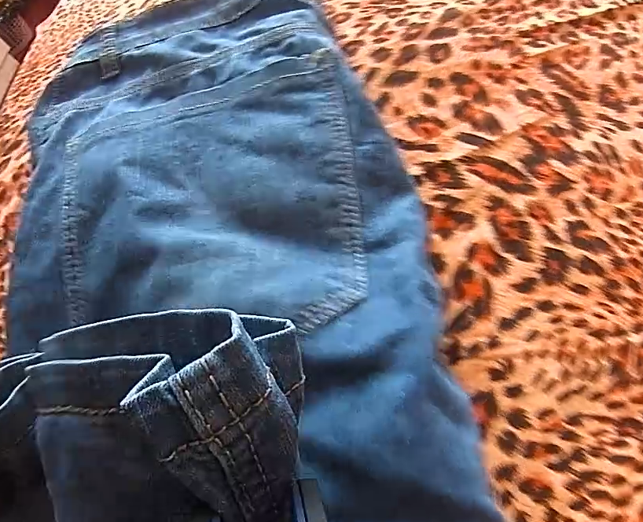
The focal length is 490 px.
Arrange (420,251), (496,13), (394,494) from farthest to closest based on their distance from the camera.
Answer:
(496,13), (420,251), (394,494)

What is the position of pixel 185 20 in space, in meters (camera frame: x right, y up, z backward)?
(-0.077, 0.155, -0.268)

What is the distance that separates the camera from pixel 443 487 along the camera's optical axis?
4.89 inches

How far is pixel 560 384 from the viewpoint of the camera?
15.8 cm

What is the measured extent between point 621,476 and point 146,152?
23.1cm

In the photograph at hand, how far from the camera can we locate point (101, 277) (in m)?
0.181

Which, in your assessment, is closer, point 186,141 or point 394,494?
point 394,494

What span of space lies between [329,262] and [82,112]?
17.1 cm

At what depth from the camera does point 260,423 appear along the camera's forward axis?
99 mm

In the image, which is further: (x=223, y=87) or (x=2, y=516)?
(x=223, y=87)

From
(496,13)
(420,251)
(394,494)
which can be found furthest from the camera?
(496,13)

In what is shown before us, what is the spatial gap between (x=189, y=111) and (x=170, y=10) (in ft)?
0.383

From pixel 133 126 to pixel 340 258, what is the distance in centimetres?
12.4

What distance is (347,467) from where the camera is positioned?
5.10 inches

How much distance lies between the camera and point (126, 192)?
7.54 inches

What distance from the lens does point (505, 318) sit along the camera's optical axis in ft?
0.570

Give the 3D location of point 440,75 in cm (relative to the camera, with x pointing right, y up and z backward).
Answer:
(6.3, 9.7, -23.2)

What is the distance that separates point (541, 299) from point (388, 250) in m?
0.064

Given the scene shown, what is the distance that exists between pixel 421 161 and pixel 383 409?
117 millimetres

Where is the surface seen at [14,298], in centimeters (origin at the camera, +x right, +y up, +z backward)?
(-14.3, -1.2, -19.4)

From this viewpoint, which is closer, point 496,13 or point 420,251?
point 420,251

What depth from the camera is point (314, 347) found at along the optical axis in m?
0.154

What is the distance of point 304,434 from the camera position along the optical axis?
13.7 cm
